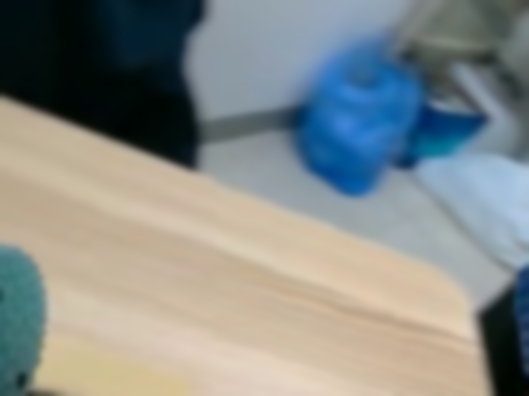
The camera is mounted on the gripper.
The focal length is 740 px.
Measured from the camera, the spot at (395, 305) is 1.9 ft away.
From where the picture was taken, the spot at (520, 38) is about 8.3 ft away.
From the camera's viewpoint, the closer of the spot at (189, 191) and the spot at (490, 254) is the spot at (189, 191).
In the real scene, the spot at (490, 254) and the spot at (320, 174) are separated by 1.9 ft, point to point.
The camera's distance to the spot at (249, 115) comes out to 6.7 ft.
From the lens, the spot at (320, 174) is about 6.9 ft away.
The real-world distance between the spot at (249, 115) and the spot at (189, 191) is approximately 4.9 ft.
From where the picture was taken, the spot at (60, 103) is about 2.0 ft away.
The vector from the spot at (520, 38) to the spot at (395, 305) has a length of 7.3 ft.
